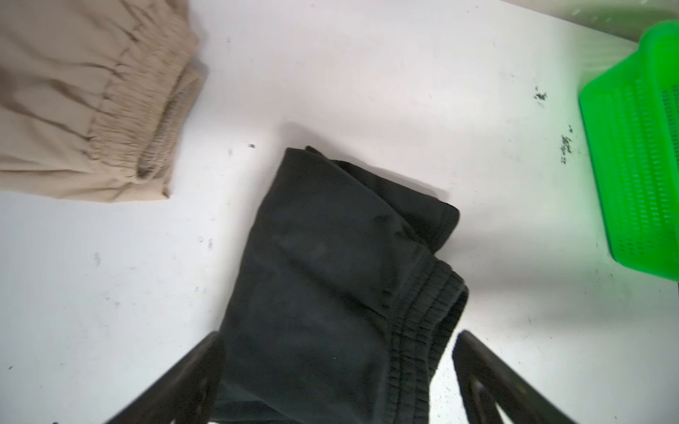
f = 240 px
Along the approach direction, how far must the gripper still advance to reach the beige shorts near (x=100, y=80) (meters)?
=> 0.166 m
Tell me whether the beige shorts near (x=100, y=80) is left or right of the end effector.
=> left
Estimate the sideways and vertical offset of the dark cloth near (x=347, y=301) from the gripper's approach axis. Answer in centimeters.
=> right by 1.1 cm, then down by 8.9 cm
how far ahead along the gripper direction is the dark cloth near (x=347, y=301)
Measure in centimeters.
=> 10.3 cm
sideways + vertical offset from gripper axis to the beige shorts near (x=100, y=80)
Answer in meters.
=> left by 0.198 m, then up by 0.087 m
